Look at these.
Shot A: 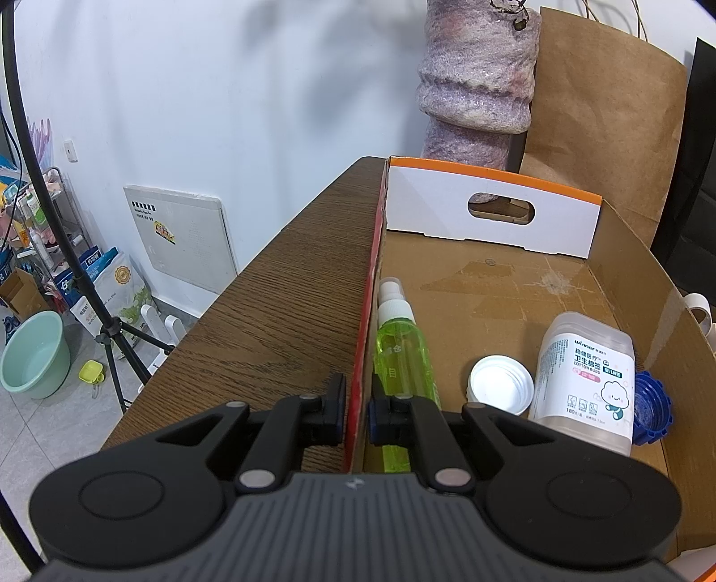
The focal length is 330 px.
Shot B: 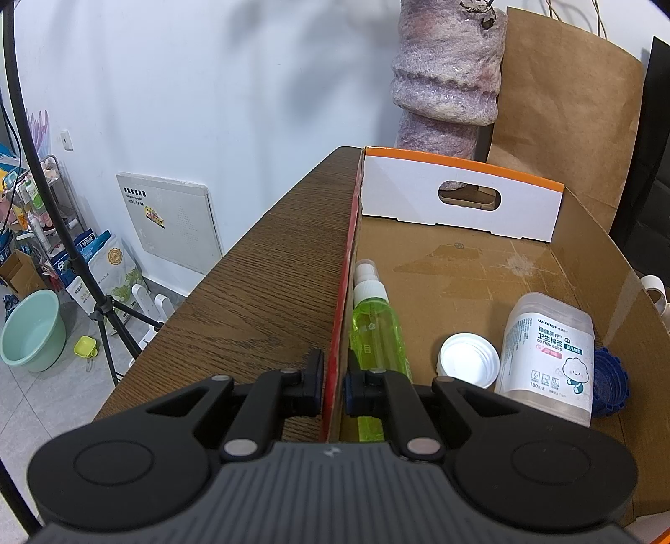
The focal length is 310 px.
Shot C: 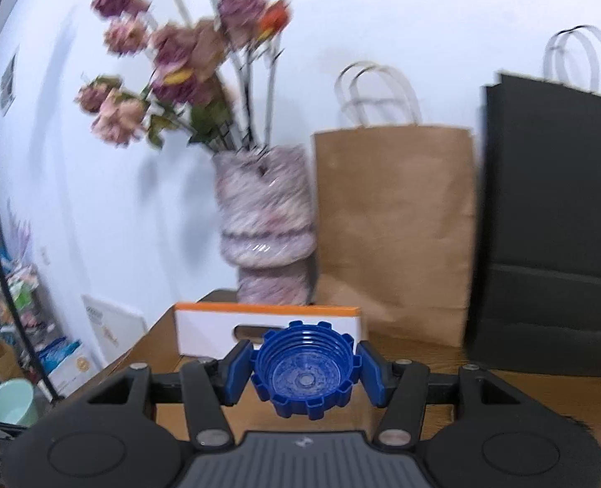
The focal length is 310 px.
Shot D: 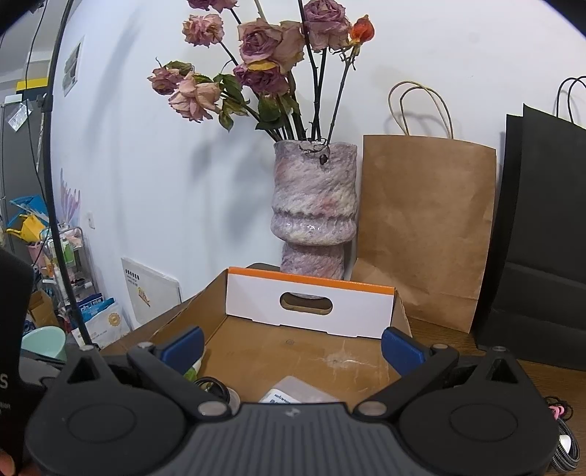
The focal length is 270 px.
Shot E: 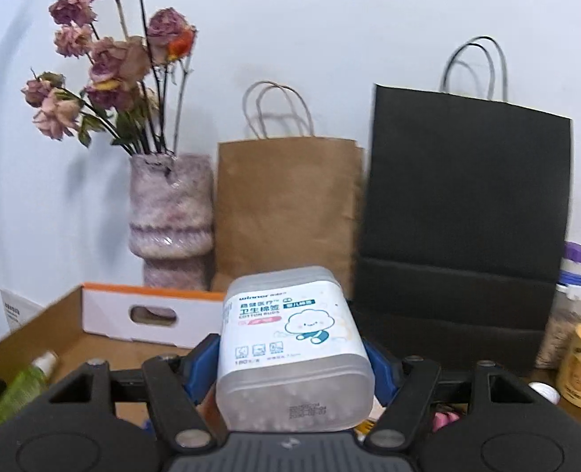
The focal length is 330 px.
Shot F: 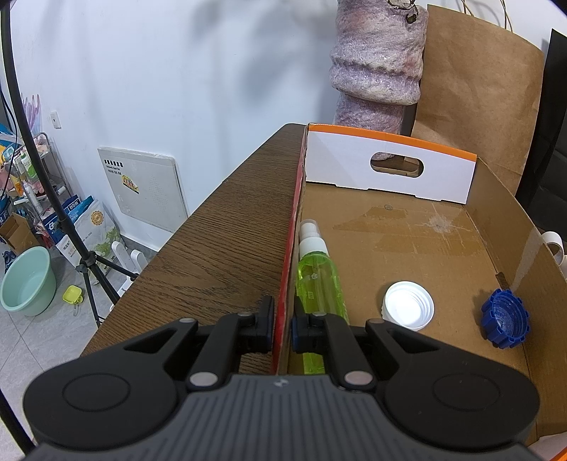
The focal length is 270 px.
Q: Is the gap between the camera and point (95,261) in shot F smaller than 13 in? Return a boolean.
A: False
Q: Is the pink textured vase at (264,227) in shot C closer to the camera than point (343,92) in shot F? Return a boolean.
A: False
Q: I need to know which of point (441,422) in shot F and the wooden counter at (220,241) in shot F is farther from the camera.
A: wooden counter at (220,241) in shot F
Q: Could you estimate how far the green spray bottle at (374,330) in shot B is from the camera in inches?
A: 7.2
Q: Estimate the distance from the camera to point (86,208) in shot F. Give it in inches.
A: 39.2
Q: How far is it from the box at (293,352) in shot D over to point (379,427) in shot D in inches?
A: 10.8
